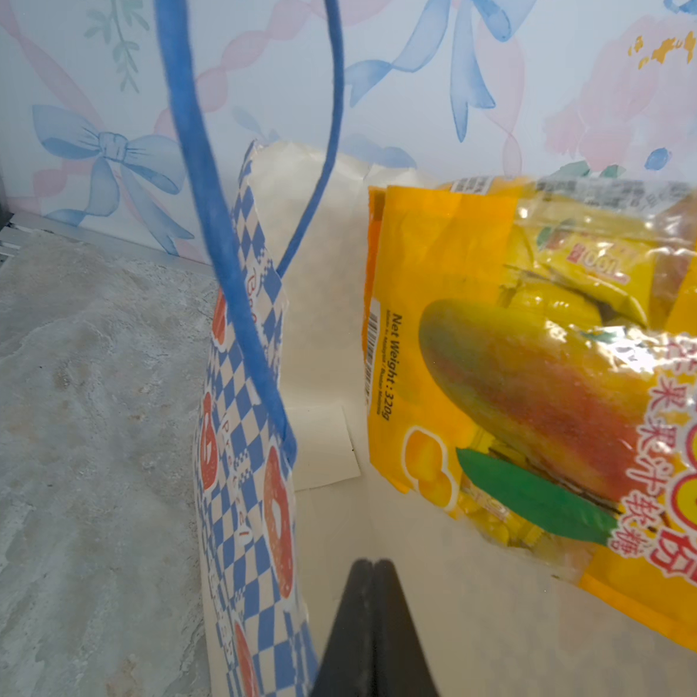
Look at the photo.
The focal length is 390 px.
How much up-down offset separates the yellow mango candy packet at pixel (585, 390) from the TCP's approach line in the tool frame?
2.2 centimetres up.
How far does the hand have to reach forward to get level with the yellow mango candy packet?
About 4.3 centimetres.
